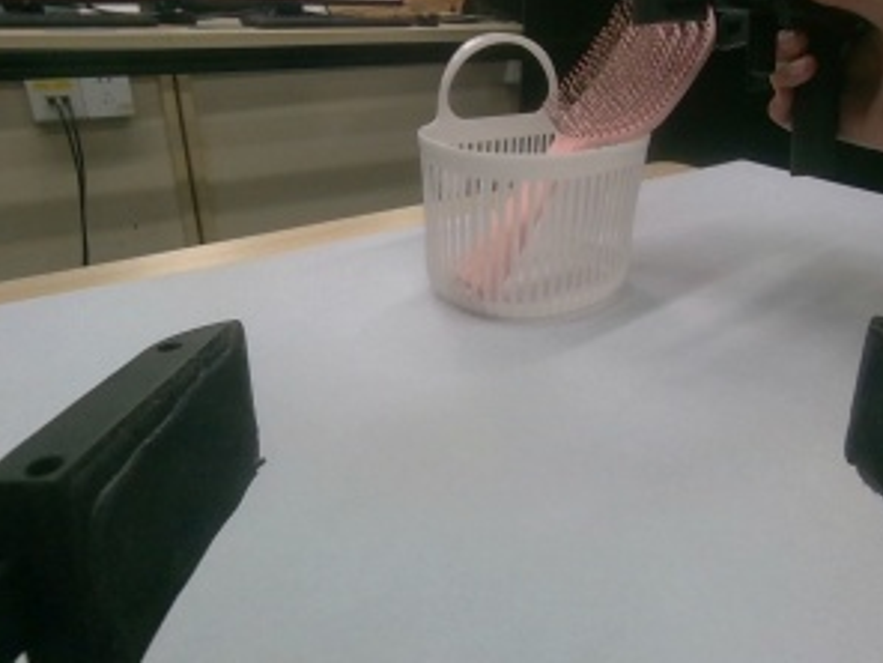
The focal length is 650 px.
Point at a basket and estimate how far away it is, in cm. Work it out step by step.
Position in the image: (526, 207)
Edges: (425, 174), (639, 174)
Apparent size = 639 − 425 = 214 px
True size ≈ 11.6 cm
Depth = focal length × true size ÷ apparent size = 650 × 11.6 ÷ 214 = 35.2 cm
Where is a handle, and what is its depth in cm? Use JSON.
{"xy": [487, 40], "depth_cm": 36.3}
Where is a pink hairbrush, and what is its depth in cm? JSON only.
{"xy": [624, 88], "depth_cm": 35.9}
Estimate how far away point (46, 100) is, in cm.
117.5
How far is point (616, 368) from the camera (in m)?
0.317
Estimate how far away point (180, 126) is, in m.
1.362
